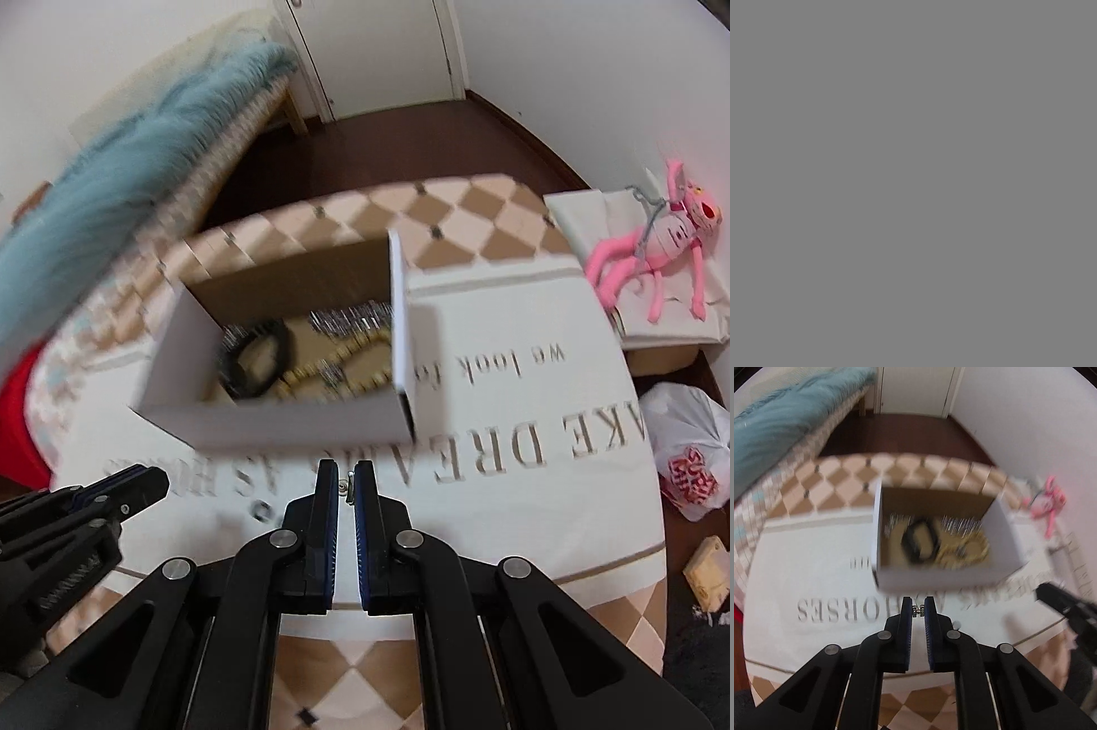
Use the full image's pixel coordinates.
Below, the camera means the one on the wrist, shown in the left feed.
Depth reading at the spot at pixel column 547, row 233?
28.9 cm

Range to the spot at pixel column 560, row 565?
15.4 cm

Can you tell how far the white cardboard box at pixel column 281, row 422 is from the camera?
19.3 cm

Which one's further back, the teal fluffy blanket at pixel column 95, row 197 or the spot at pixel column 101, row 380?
The teal fluffy blanket at pixel column 95, row 197

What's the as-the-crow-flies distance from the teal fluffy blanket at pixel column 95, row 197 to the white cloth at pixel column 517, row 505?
67.1 cm

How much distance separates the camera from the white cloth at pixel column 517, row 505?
17.9 cm

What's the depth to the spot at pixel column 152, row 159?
47.7 cm

